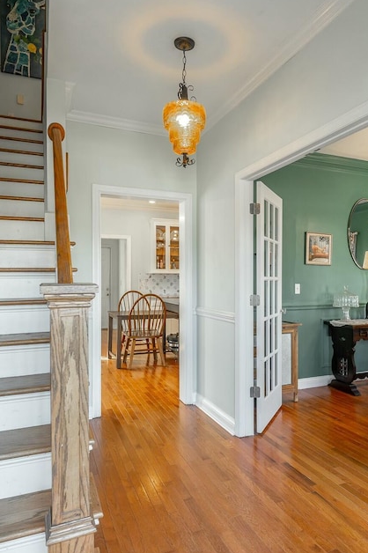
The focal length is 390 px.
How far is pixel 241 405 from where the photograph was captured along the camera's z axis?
3155mm

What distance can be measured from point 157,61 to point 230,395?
268cm

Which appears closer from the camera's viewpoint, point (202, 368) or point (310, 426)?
point (310, 426)

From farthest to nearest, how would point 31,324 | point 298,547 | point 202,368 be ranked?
1. point 202,368
2. point 31,324
3. point 298,547

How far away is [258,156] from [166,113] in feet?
2.58

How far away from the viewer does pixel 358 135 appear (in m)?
3.86

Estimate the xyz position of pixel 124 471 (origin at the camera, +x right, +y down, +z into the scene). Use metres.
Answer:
(-0.39, 1.31, 2.61)

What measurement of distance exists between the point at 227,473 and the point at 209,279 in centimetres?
179

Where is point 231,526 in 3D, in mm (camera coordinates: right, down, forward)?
(247, 1292, 1971)

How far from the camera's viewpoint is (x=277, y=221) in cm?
365

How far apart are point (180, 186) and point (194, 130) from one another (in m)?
1.56

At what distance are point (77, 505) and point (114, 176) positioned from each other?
304cm

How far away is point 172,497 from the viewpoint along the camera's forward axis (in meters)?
2.27

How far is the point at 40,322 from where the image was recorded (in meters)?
2.16

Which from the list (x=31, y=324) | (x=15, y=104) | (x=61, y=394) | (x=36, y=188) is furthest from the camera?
(x=15, y=104)

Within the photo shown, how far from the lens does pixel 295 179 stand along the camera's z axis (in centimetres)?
440

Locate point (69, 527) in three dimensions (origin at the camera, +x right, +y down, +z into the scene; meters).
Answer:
(-0.37, 0.81, 1.27)

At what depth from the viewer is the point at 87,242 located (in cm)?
364

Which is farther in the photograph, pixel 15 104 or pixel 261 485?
pixel 15 104

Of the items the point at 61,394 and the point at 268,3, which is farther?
the point at 268,3

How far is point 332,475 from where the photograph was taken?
2449 mm

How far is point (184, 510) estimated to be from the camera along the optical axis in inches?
83.8

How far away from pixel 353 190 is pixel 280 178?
3.56ft
